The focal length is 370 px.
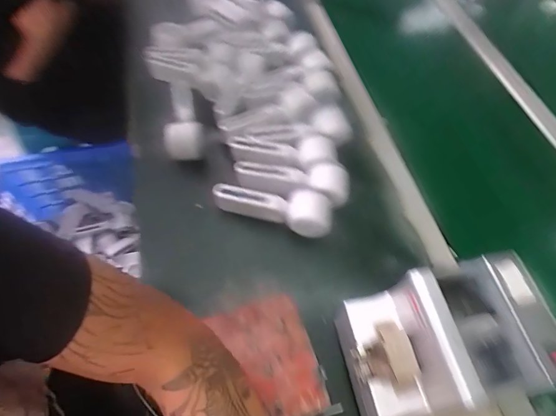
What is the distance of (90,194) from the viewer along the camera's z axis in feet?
3.60

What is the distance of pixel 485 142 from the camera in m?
1.12

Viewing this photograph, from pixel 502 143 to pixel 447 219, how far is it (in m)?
0.30

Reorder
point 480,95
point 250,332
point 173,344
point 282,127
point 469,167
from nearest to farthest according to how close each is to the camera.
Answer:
point 173,344 → point 250,332 → point 282,127 → point 480,95 → point 469,167

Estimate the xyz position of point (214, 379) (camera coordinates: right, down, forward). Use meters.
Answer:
(-0.054, 0.146, 0.311)

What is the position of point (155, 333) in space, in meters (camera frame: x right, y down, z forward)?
(-0.100, 0.102, 0.297)

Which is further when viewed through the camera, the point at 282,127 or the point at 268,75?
the point at 268,75

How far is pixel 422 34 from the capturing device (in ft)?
3.01

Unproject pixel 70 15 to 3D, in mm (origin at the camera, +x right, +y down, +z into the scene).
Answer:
(-362, -335, 637)

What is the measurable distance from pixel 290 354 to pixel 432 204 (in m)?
1.00

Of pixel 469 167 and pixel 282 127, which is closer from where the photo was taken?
pixel 282 127

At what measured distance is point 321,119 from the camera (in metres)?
0.59

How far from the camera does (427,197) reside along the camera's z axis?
125.1 cm

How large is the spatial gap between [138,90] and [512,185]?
1.14 metres

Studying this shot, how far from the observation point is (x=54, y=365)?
0.867 feet

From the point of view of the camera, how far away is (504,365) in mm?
370

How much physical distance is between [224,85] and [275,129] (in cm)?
12.2

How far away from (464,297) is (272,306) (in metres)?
0.22

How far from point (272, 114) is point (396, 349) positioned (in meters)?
0.41

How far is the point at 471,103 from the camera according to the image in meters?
1.03

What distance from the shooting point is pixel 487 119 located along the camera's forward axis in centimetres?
106.8

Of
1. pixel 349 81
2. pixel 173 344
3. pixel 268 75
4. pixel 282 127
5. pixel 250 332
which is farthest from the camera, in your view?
pixel 349 81

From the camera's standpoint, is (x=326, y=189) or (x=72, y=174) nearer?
(x=326, y=189)
